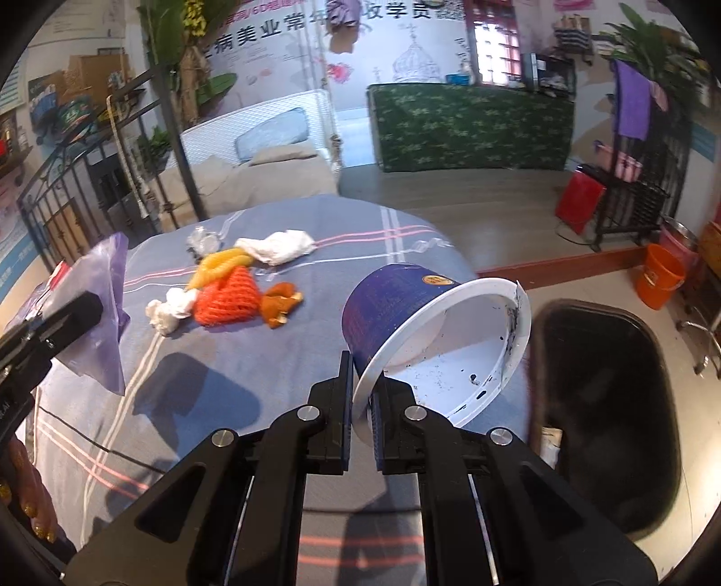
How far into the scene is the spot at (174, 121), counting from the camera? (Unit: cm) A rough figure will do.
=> About 58 cm.
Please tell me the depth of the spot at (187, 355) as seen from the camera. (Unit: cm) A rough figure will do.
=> About 25 cm.
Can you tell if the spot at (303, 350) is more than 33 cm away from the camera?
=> Nope.
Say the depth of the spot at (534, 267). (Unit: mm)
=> About 1051 mm.
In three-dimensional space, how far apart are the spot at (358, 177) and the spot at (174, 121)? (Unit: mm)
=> About 1654 mm.
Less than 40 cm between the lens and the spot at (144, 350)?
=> Yep.
